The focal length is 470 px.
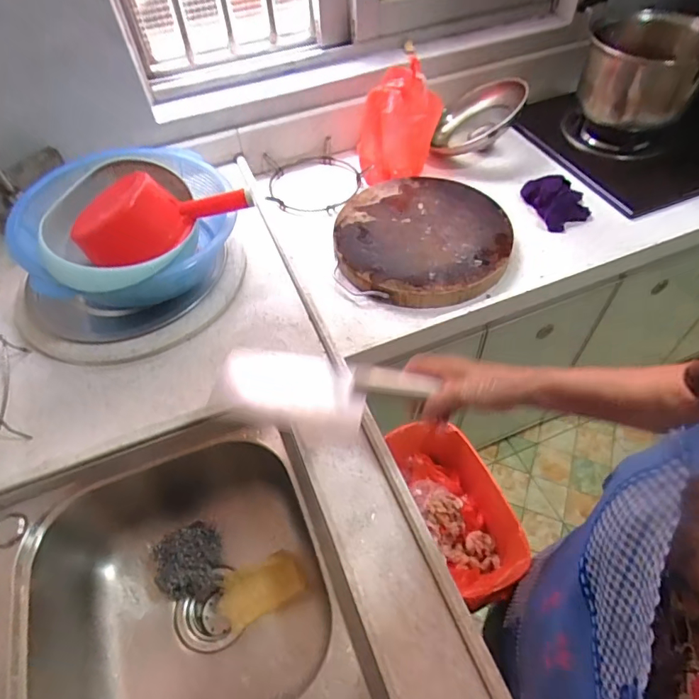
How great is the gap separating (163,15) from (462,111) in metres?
0.650

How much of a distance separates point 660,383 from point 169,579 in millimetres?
645

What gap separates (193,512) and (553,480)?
1049mm

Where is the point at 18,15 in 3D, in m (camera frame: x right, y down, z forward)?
(-0.513, -0.517, 0.730)

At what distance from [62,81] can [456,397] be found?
869 mm

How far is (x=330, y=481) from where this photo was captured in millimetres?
577

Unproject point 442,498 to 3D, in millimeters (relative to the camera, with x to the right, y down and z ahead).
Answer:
(146, 235, 742)

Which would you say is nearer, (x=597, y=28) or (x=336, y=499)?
(x=336, y=499)

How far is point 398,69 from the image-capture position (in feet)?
3.019

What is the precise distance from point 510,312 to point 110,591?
0.769 meters

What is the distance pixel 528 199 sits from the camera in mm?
920

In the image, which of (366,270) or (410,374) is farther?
(366,270)

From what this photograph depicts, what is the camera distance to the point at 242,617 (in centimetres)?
65.3

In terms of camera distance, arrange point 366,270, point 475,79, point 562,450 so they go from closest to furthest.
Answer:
point 366,270, point 475,79, point 562,450

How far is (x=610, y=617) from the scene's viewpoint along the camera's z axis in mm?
250

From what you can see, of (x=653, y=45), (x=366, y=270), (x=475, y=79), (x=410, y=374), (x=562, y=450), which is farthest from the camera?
(x=562, y=450)

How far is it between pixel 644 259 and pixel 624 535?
78.7 centimetres

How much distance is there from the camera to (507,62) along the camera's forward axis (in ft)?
3.448

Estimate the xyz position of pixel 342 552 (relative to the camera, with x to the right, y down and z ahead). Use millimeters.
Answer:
(-8, 229, 531)

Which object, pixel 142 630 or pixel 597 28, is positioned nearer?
pixel 142 630

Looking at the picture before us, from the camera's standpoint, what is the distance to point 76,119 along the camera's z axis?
0.874m

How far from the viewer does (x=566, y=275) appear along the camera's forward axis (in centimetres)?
81.4

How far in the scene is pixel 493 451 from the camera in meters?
1.421
